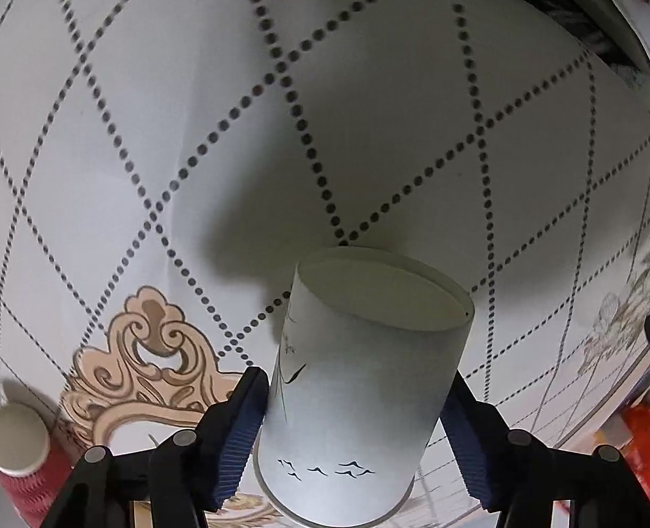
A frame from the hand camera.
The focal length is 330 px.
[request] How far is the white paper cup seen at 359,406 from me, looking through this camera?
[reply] about 7.7 centimeters
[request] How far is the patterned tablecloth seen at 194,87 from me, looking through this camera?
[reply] about 8.4 centimeters
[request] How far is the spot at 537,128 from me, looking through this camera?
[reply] about 9.8 centimeters
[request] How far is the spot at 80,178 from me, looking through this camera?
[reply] about 9.1 centimeters
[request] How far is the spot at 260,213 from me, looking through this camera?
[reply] about 10.8 centimeters
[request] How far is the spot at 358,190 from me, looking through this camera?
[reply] about 10.8 centimeters
